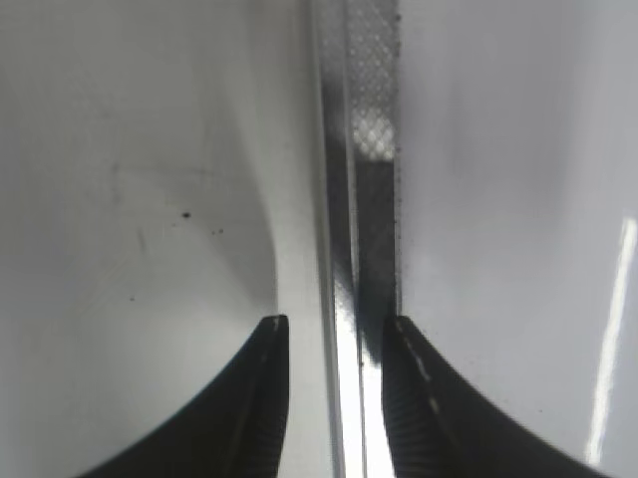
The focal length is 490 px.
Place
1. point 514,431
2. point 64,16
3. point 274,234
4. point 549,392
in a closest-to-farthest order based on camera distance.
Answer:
point 514,431 < point 64,16 < point 274,234 < point 549,392

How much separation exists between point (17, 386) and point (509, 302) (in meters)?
0.130

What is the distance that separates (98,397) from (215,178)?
0.227 ft

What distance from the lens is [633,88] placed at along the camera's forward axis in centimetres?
11.2

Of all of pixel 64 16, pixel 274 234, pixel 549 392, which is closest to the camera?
pixel 64 16

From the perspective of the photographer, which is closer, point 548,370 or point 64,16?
point 64,16

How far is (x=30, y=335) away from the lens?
0.403 feet

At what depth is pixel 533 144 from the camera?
0.115 meters

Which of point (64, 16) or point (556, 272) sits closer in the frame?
point (64, 16)

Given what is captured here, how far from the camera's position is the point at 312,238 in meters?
0.121

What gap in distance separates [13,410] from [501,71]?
5.82 inches

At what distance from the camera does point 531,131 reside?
114 mm

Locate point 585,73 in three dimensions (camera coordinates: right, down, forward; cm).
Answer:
(5.9, -3.3, 11.0)

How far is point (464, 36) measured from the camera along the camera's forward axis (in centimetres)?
10.5

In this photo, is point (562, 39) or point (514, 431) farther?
point (562, 39)

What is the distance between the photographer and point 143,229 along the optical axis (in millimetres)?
116

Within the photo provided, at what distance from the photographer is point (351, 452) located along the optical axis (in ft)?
0.466

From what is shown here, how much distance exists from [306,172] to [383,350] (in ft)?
0.151

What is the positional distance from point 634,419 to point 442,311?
0.076m

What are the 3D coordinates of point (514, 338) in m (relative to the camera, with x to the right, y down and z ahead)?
(0.053, 0.031, 0.134)

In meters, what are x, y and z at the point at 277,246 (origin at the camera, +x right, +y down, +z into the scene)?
(-0.010, 0.006, 0.121)

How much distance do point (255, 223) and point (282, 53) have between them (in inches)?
1.55

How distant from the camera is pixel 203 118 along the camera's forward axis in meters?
0.108
